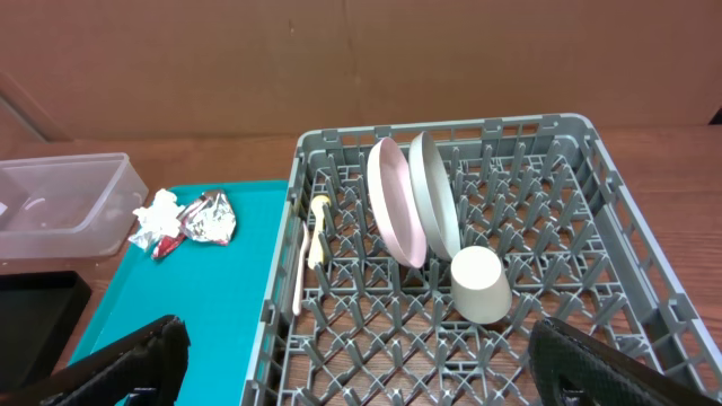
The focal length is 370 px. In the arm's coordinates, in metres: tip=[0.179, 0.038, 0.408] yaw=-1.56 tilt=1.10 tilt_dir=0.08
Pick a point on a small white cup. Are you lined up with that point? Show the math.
Small white cup: pixel (480, 283)
Spot straight below the gripper: below the picture
Error right in the picture ≈ 0.101 m
Error up in the picture ≈ 0.156 m
Picture right, in the arm's axes = (cos(yaw), sin(yaw)) = (cos(-1.56), sin(-1.56)) = (0.011, -1.000)
Picture up, in the arm's axes = (-sin(yaw), cos(yaw)) = (1.000, 0.011)
Move = error right * picture right + error up * picture up = 0.101 * (0.011, -1.000) + 0.156 * (1.000, 0.011) = (0.157, -0.099) m
Target = tip + move = (0.179, 0.038) + (0.157, -0.099) = (0.336, -0.061) m
Distance to move = sqrt(0.157^2 + (-0.099)^2) = 0.186 m
Lined up (within 0.02 m)? 0.186 >= 0.02, so no
